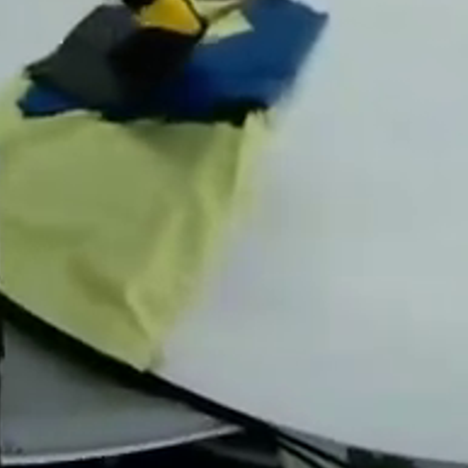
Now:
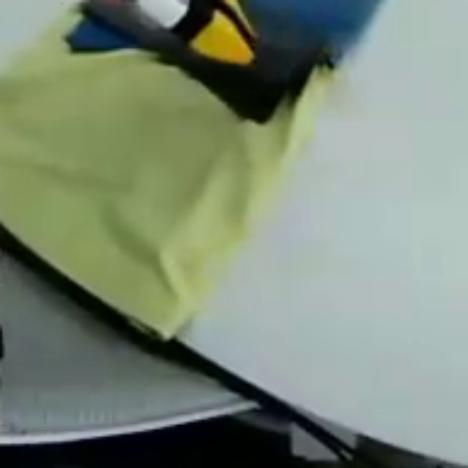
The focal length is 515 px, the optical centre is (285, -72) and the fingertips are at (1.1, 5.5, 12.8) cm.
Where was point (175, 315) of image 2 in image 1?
[145, 349]
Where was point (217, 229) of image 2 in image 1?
[176, 267]
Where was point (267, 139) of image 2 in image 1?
[215, 182]
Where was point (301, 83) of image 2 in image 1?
[242, 127]
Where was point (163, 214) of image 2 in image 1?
[125, 257]
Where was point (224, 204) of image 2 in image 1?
[181, 246]
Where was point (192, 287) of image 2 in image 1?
[159, 322]
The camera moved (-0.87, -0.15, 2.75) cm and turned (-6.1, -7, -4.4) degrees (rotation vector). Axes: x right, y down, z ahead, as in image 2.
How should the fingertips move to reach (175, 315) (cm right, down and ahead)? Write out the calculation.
Match in image 1: (145, 349)
Lens distortion: too large to triangulate
Estimated depth ≈ 22.0 cm
Right of the camera ≈ -6.1 cm
Down from the camera ≈ 21.4 cm
Offset = (right, down, depth) - fingertips = (-6.1, 21.4, 22.0) - (1.1, 5.5, 12.8) = (-7.2, 15.9, 9.2) cm
If I closed now, would that point be between the fingertips? no
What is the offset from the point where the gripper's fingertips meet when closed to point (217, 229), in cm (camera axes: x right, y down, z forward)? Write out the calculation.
Match in image 1: (176, 267)
Lens distortion: too large to triangulate
Estimated depth ≈ 27.7 cm
Right of the camera ≈ -4.2 cm
Down from the camera ≈ 18.6 cm
Offset = (right, down, depth) - fingertips = (-4.2, 18.6, 27.7) - (1.1, 5.5, 12.8) = (-5.3, 13.1, 14.9) cm
If I closed now, would that point be between the fingertips? no
